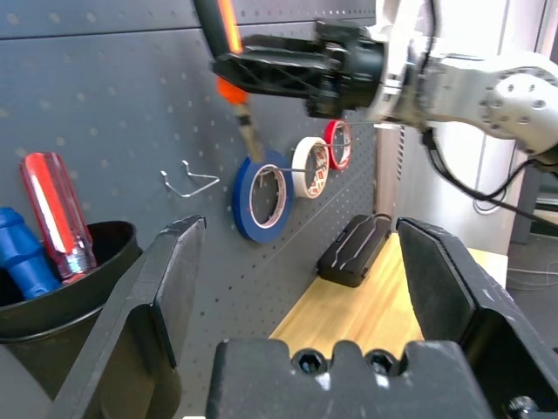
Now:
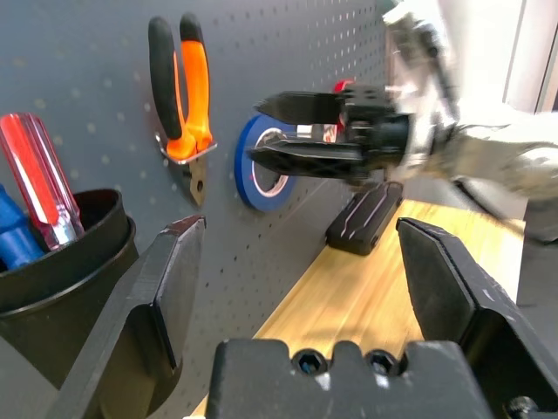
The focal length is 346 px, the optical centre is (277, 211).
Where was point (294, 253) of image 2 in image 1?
[286, 283]
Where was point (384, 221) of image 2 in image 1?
[374, 253]
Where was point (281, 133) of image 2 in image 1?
[276, 168]
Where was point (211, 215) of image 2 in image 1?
[209, 243]
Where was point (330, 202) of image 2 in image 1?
[322, 234]
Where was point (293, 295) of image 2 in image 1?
[285, 325]
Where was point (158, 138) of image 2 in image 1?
[164, 172]
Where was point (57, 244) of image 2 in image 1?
[70, 273]
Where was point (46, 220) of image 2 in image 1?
[61, 250]
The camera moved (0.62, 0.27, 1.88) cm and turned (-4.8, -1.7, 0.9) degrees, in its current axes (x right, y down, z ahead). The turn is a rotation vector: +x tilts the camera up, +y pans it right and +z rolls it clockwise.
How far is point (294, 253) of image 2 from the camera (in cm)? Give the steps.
In image 1: (286, 283)
Lens distortion: small
Corrected for the turn = (286, 283) rotated by (4.8, 1.7, -0.9) degrees = (297, 253)
Parallax in x = 297 - 294 = 3 px, too small to triangulate
Estimated depth ≈ 51.9 cm
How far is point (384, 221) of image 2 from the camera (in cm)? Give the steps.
In image 1: (374, 253)
Lens distortion: small
Corrected for the turn = (374, 253) rotated by (4.8, 1.7, -0.9) degrees = (385, 222)
Parallax in x = 385 - 384 = 1 px, too small to triangulate
Estimated depth ≈ 62.8 cm
